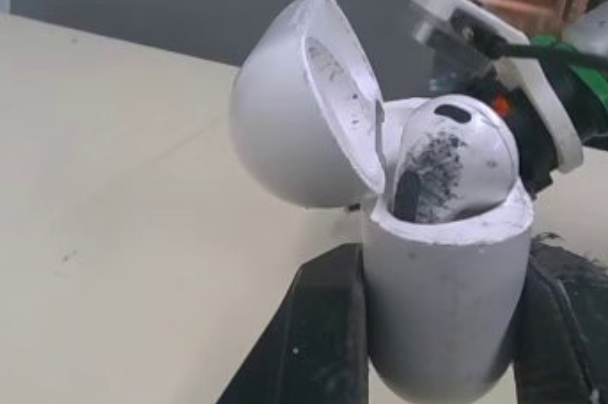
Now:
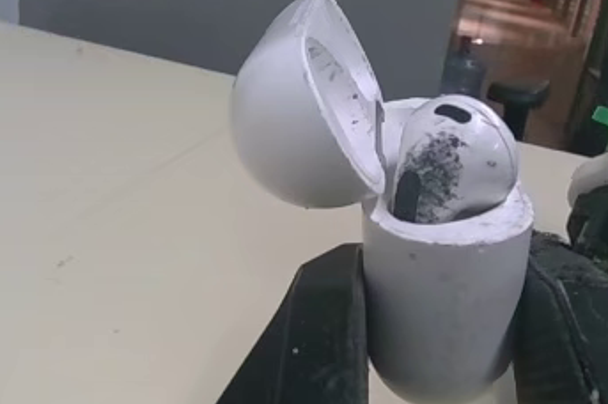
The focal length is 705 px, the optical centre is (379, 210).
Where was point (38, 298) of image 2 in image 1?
[44, 294]
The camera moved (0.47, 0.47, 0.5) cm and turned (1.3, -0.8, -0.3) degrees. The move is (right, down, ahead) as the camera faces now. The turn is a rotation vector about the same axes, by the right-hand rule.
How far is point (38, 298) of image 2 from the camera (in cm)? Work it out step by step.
Same point in image 1: (44, 294)
Lens distortion: small
Without the rotation = (44, 294) rotated by (-1.3, 0.8, 0.3) degrees = (55, 308)
Disparity in x = 55 - 38 = 17 px
Pixels from centre = 55 - 379 = -324 px
Depth = (focal length * move right - pixels from centre * move ahead) / disparity = (705 * 0.47 - (-324) * 0.5) / 17 = (331.35 - (-162)) / 17 = 493.35 / 17 = 29.0 cm
